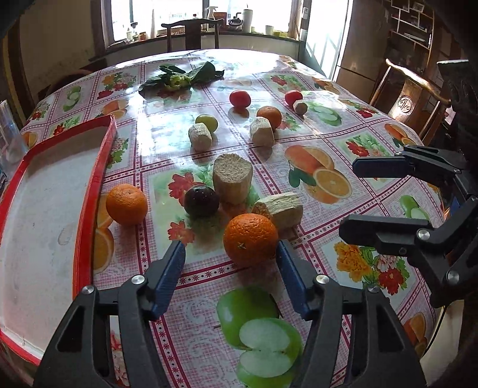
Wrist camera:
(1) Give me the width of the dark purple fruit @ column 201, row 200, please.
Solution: 2.8 cm
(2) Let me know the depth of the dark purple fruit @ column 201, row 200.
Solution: 13.6 cm
